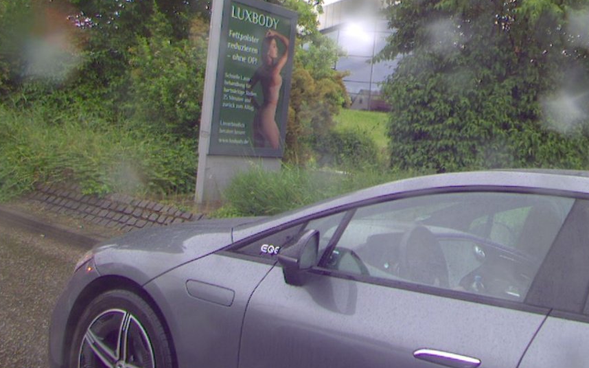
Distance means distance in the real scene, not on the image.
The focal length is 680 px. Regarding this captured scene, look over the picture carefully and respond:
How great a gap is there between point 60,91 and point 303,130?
160 inches

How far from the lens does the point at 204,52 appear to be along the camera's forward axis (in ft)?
33.4

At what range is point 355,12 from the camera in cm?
5920

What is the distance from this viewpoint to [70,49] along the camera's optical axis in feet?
36.5

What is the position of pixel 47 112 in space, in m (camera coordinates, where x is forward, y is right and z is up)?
(11.05, -3.76, 1.08)

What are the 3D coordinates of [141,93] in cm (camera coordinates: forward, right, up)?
(1029, -221, 130)

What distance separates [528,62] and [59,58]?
7.48 metres

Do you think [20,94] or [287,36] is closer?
[287,36]

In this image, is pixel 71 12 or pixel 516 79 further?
pixel 71 12

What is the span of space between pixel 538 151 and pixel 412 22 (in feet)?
7.47

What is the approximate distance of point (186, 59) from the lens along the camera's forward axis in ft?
34.0

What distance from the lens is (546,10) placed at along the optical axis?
599 cm

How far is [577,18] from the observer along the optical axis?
6.03 m

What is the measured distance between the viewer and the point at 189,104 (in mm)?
10010

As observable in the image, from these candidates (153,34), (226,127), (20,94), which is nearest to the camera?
(226,127)

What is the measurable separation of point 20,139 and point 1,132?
317 millimetres

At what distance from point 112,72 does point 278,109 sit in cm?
355

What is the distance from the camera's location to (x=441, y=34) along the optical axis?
293 inches

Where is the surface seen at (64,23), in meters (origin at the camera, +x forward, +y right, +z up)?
(11.40, -3.66, 2.52)

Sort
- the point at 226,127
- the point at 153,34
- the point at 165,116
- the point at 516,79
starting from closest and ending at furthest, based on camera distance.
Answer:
the point at 516,79, the point at 226,127, the point at 165,116, the point at 153,34

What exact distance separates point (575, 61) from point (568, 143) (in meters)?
1.00

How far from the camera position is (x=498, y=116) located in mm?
6895

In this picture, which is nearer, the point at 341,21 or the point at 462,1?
the point at 462,1
